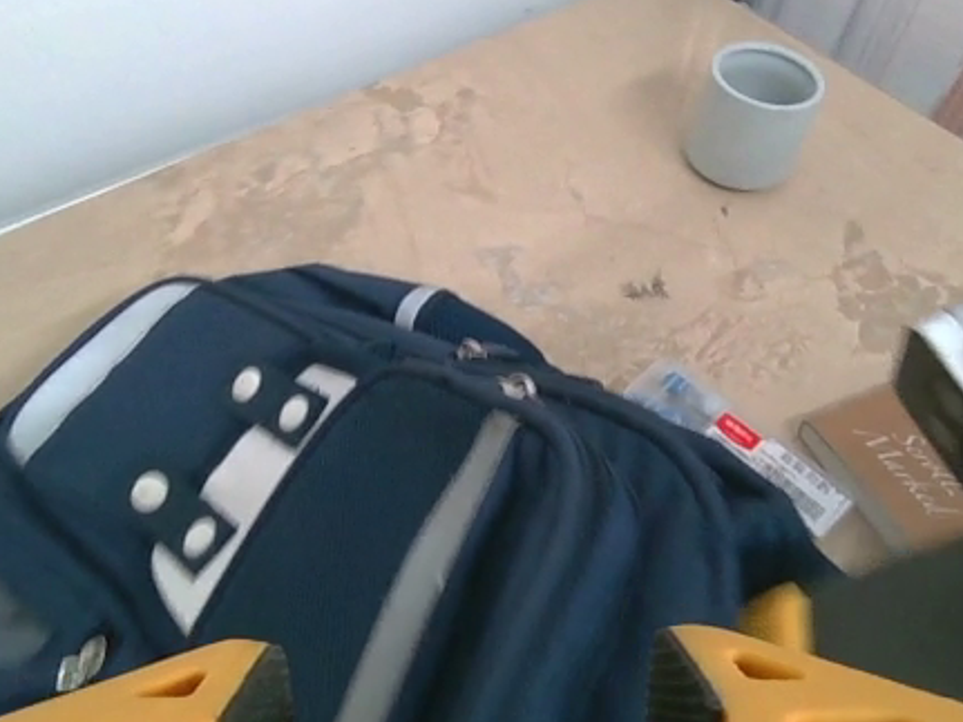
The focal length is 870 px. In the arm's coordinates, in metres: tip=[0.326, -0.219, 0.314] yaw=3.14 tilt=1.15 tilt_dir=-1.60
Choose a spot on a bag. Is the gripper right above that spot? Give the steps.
Bag: at (56, 537)
Spot straight below the gripper: below the image
Offset right in the image ≈ -0.152 m
Offset up in the image ≈ 0.139 m
Image right, in the arm's axes = (cos(yaw), sin(yaw)) = (cos(3.14), sin(3.14)) = (-1.000, 0.002)
Image up, in the arm's axes = (-sin(yaw), cos(yaw)) = (-0.002, -1.000)
Move = offset right * image right + offset up * image up = -0.152 * (-1.000, 0.002) + 0.139 * (-0.002, -1.000) = (0.152, -0.139) m
New position = tip + move = (0.326, -0.219) + (0.152, -0.139) = (0.478, -0.358) m
Length of the move = sqrt(0.152^2 + (-0.139)^2) = 0.206 m
Lined up (within 0.02 m)? 0.206 >= 0.02, so no
